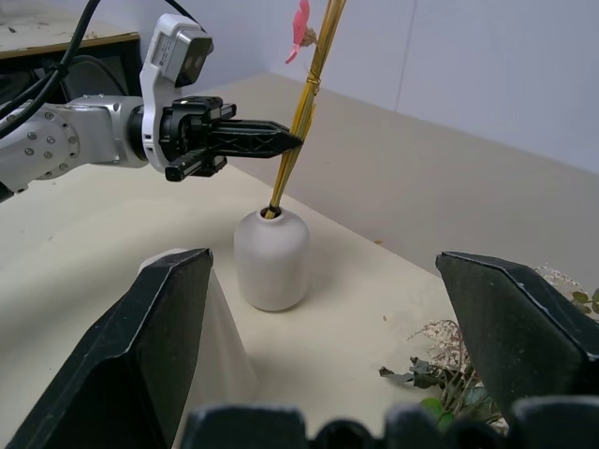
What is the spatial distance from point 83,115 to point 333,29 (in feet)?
0.67

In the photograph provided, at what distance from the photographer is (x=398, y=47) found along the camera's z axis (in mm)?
749

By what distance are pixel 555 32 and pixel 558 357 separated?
2.266 feet

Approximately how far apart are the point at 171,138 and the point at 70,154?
0.09 m

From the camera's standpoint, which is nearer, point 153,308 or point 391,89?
point 153,308

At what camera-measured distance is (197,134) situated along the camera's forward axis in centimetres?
29.3

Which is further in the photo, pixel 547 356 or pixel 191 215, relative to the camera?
pixel 191 215

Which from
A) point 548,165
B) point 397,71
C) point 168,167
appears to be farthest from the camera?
point 397,71

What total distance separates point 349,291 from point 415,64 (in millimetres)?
556

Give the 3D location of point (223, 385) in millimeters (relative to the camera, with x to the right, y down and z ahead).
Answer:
(-47, 106, 240)

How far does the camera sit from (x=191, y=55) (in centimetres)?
27.5

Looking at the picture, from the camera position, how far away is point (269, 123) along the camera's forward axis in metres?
0.29

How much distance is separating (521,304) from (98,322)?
0.08 metres

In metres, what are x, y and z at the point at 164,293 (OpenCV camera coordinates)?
(-0.025, 0.013, 0.069)

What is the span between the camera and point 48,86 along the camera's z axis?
10.13 inches

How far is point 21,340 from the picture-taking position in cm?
33.5

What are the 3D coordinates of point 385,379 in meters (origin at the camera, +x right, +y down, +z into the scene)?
(0.076, 0.132, 0.312)

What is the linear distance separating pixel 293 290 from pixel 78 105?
24.4 centimetres

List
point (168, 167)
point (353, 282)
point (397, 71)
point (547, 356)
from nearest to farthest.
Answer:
point (547, 356) → point (168, 167) → point (353, 282) → point (397, 71)

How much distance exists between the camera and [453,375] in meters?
0.27

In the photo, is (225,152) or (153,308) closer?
(153,308)

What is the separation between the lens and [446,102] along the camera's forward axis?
0.73 metres

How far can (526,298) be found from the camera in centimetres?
6.7
